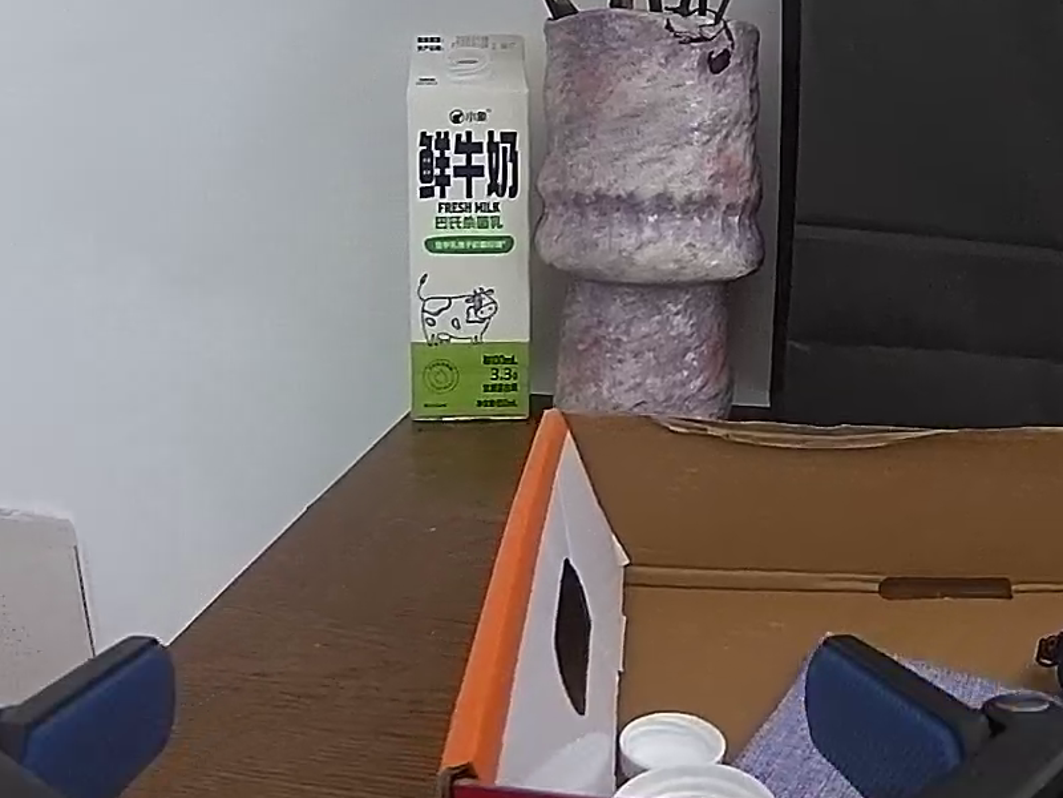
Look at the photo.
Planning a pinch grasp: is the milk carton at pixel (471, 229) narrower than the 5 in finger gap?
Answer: Yes.
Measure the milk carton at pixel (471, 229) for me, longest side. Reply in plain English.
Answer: The maximum extent of the milk carton at pixel (471, 229) is roughly 9.1 in.
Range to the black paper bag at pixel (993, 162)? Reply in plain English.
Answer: Relative to the camera, the black paper bag at pixel (993, 162) sits at a depth of 19.0 in.
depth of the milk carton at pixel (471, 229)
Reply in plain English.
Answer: Judging by eye, the milk carton at pixel (471, 229) is 22.6 in from the camera.
